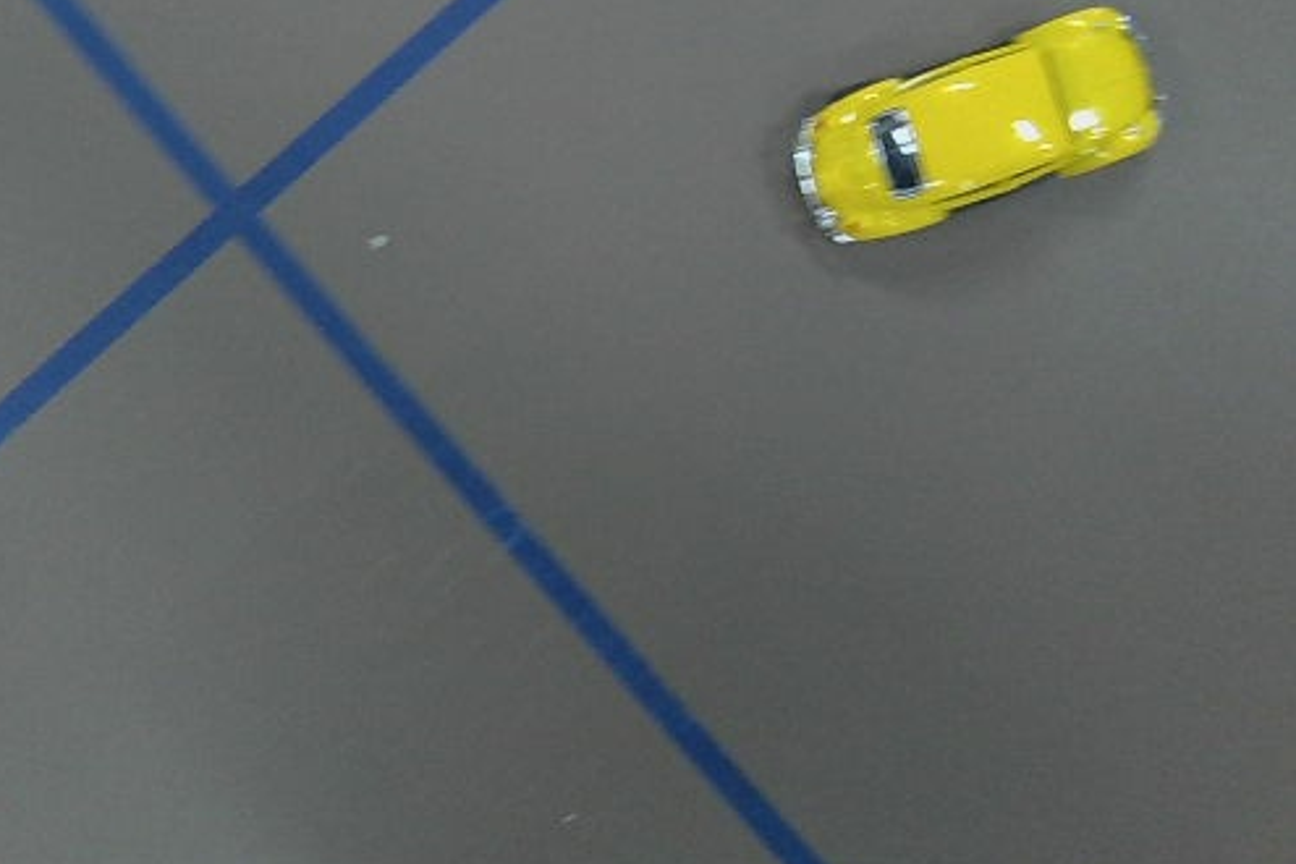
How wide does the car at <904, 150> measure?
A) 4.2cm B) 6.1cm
A
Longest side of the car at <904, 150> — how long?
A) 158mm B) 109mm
B
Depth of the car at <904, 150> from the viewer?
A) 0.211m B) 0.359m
B
